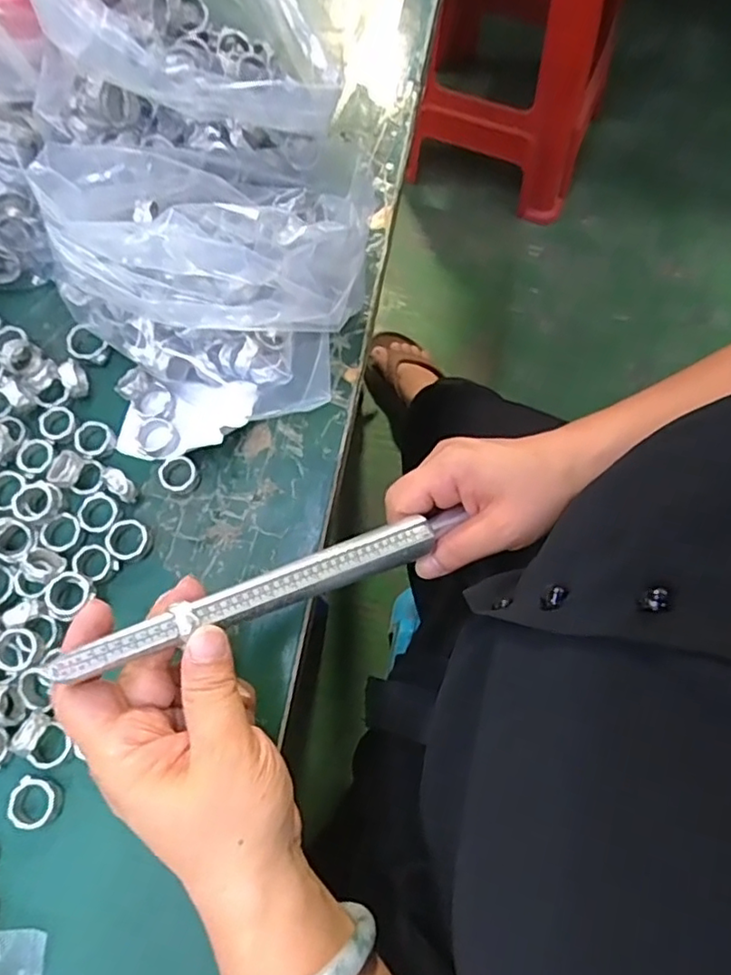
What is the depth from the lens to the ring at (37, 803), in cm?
28.9
